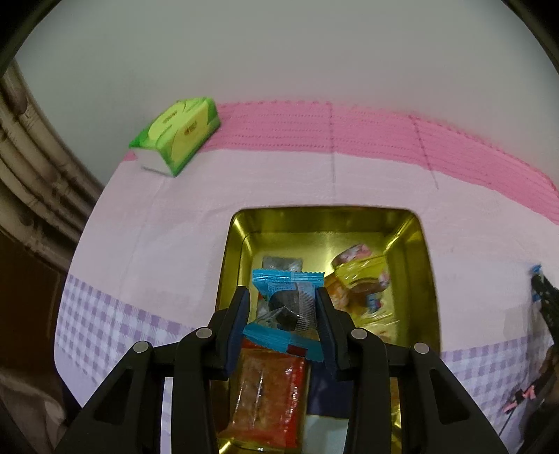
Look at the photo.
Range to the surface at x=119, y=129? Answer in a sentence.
It's about 433 mm away.

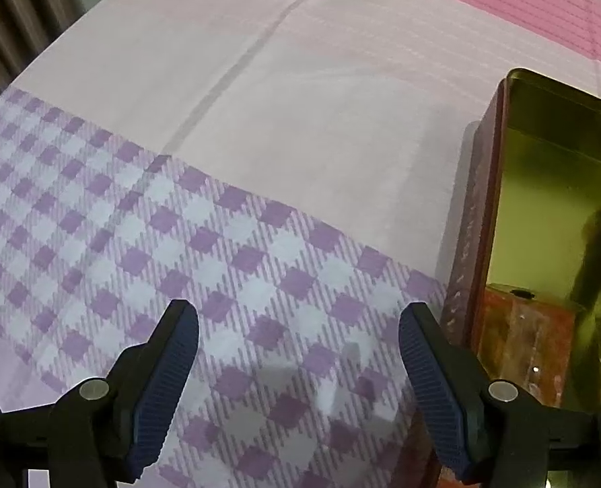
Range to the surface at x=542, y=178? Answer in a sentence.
It's about 215 mm away.

